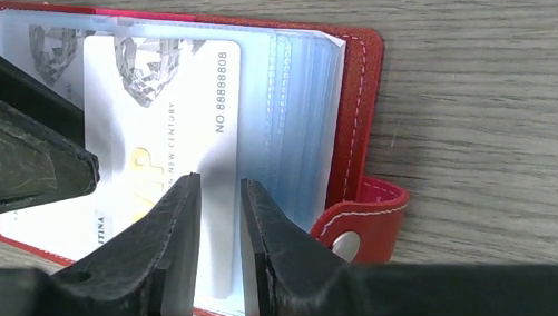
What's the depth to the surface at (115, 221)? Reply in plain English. 16.9 cm from the camera.
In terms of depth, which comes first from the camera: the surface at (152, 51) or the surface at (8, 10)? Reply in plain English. The surface at (152, 51) is closer.
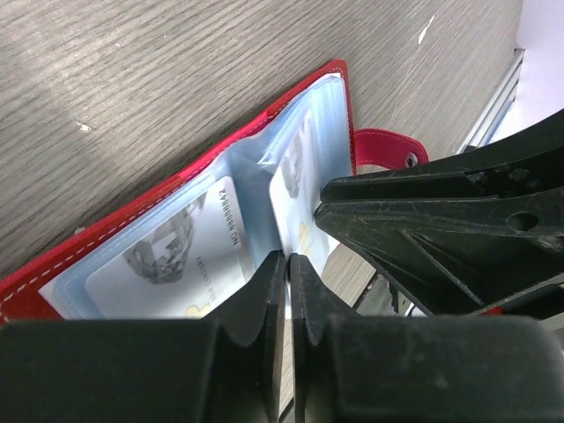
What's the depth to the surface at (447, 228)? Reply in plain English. 14.5 cm from the camera.
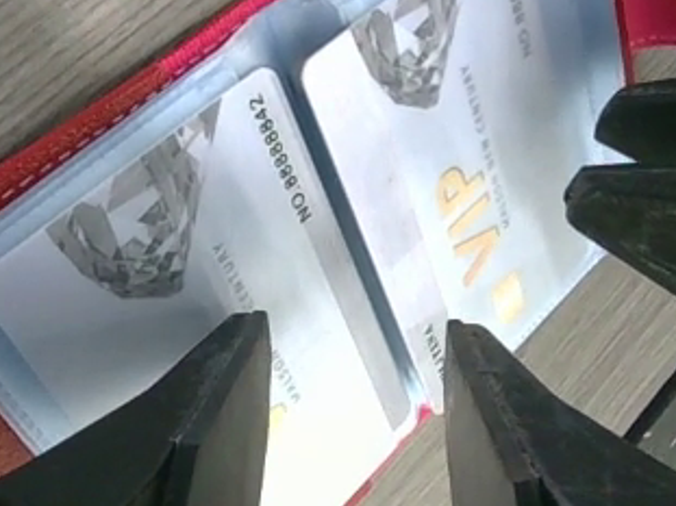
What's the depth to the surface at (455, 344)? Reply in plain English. 13.1 cm from the camera.
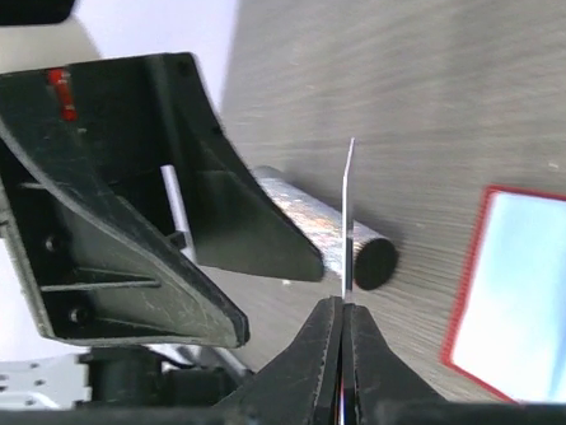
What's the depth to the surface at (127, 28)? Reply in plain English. 80.4 cm from the camera.
